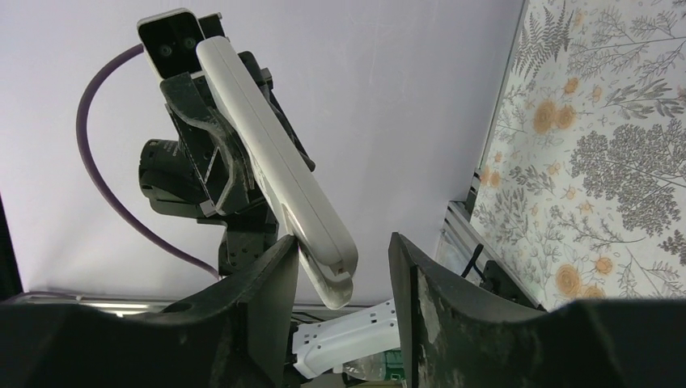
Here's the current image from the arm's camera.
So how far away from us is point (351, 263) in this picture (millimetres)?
Roughly 128 millimetres.
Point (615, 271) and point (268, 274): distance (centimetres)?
Best guess: 40 centimetres.
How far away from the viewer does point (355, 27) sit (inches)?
Maybe 24 inches.
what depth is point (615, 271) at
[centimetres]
35 centimetres, roughly.
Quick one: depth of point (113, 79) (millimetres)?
606 millimetres or so.
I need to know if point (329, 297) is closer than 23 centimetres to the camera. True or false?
True.
